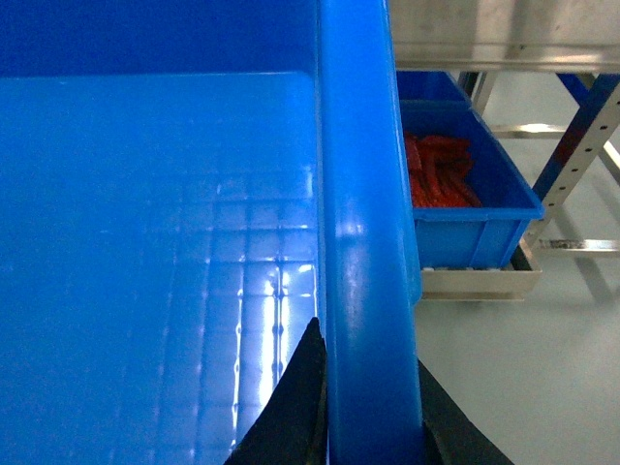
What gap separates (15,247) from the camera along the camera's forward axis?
24.2 centimetres

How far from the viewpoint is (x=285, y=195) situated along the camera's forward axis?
25.2cm

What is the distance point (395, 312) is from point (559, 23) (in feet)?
1.72

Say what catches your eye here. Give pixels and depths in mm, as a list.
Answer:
- low metal rack [571,145]: 751 mm

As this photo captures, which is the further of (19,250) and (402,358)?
(19,250)

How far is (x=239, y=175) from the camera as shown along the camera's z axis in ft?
0.84

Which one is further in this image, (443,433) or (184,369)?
(184,369)

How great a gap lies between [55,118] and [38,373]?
17.4cm

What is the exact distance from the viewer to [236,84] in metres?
0.28

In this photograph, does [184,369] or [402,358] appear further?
[184,369]

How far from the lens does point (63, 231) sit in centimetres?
24.6

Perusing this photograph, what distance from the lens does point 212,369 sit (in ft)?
0.71

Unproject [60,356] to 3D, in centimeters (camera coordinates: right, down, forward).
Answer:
(-14.6, 6.6, 21.9)

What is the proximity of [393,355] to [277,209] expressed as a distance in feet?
0.62

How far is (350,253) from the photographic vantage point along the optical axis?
77mm

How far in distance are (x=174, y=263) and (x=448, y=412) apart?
20.5 centimetres

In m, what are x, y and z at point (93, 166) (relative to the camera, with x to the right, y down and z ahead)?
(-0.151, -0.050, 0.261)

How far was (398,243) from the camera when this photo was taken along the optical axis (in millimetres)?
77
